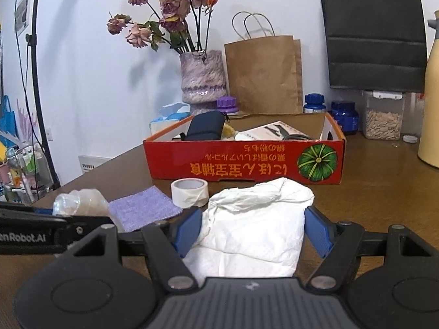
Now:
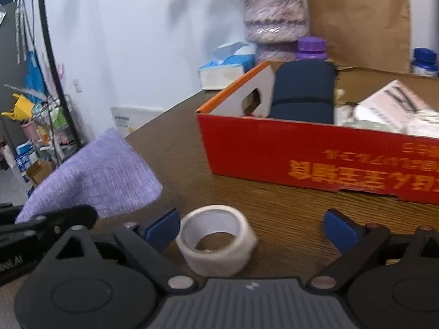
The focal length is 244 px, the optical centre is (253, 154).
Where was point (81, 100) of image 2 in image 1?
[51, 148]
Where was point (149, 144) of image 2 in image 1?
[115, 168]
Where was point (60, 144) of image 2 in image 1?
[31, 188]
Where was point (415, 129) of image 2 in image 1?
hidden
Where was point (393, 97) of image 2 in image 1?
[270, 129]
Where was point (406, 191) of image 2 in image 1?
[257, 176]
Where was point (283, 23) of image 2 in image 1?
[206, 88]
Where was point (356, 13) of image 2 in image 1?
[258, 76]
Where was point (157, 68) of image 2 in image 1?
[119, 123]
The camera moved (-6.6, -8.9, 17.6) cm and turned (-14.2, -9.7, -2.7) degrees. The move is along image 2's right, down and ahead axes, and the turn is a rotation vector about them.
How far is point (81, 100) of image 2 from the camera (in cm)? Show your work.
In image 1: (51, 148)
Lens distortion: too large to triangulate
Depth ≈ 119.6 cm
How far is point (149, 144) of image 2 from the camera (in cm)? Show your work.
In image 1: (115, 168)
Lens distortion: too large to triangulate
Depth ≈ 33.2 cm
